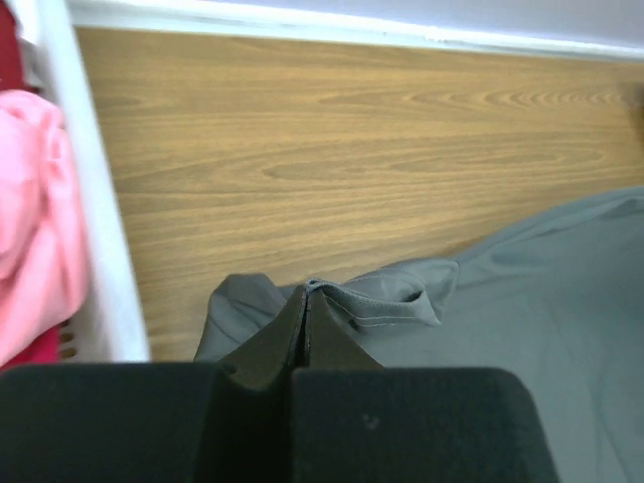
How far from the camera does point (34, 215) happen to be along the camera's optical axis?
0.165 metres

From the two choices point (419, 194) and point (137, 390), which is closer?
point (137, 390)

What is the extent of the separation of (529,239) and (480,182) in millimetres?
71

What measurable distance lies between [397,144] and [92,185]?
266mm

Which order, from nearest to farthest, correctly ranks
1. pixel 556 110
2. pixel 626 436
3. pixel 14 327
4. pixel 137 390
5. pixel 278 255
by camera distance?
pixel 137 390, pixel 14 327, pixel 278 255, pixel 626 436, pixel 556 110

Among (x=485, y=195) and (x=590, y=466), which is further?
(x=485, y=195)

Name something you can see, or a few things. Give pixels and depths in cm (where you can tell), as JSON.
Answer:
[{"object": "bunched hem", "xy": [382, 302]}, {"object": "white plastic basket", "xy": [96, 201], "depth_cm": 17.2}]

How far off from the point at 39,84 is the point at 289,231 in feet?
0.574

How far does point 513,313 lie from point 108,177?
31.7 cm

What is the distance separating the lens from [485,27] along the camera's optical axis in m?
0.453

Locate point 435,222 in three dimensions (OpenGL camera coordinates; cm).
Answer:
(9.8, 2.1, -34.8)

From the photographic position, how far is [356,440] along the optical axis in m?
0.029

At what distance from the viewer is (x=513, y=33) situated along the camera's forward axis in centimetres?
46.8

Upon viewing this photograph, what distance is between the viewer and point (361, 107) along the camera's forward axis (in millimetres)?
367

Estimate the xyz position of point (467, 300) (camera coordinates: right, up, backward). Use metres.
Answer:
(0.118, -0.044, -0.324)

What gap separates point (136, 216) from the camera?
0.277 metres

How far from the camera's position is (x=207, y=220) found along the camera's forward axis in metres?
0.291

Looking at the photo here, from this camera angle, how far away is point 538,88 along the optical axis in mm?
450
